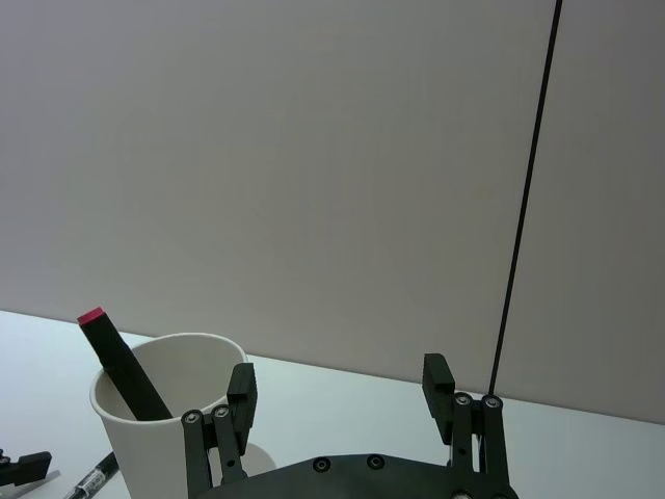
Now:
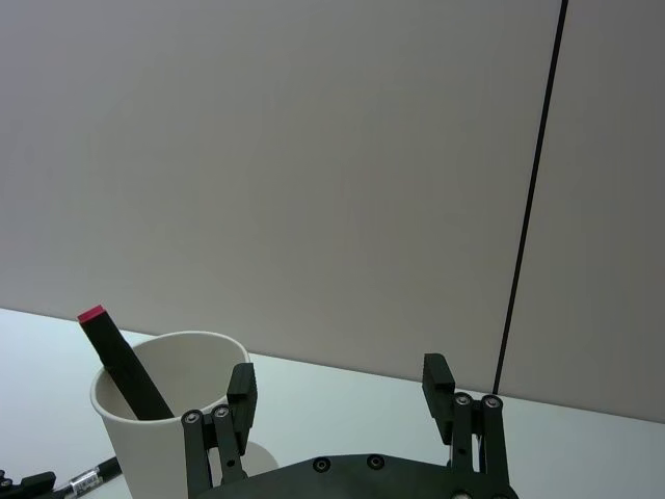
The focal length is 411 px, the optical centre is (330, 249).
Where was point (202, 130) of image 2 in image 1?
[201, 132]
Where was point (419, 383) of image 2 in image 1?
[418, 384]
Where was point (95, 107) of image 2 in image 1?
[95, 109]
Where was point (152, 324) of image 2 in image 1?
[150, 326]
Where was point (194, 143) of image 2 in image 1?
[194, 146]
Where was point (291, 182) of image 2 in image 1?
[290, 184]
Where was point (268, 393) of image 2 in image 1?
[268, 394]
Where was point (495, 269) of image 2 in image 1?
[493, 271]
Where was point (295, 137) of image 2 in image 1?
[294, 139]
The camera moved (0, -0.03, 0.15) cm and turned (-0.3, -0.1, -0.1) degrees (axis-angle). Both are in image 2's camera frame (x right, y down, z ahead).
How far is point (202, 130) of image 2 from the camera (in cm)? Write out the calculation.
Same point in image 1: (201, 132)
Lens distortion: small
With the camera's turn undone = (201, 132) rotated by (0.3, 0.1, 0.1) degrees = (202, 130)
Shift in x = 202 - 202 = 0 px, too small to triangulate
Depth by eye ~ 38.1 cm
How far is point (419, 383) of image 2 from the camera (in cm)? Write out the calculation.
Same point in image 1: (418, 384)
Lens distortion: small
With the camera's turn undone = (418, 384) rotated by (0.3, 0.1, 0.1) degrees = (418, 382)
Shift in x = 418 - 419 = -1 px, too small to triangulate
Depth by eye ~ 40.9 cm
